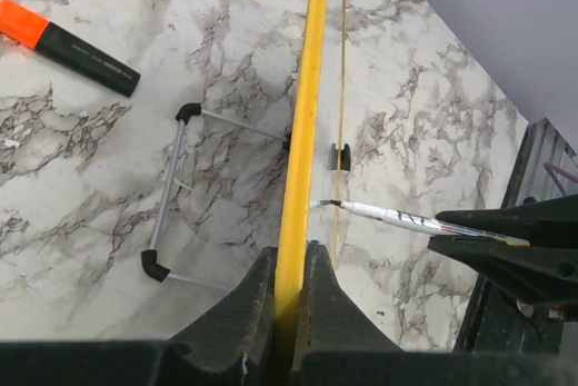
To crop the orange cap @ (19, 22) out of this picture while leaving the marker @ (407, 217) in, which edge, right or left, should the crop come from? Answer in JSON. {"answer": "left"}
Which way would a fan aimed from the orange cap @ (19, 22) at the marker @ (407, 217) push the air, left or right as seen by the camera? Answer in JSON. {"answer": "right"}
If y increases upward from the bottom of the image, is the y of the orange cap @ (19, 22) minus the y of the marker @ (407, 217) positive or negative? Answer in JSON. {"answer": "positive"}
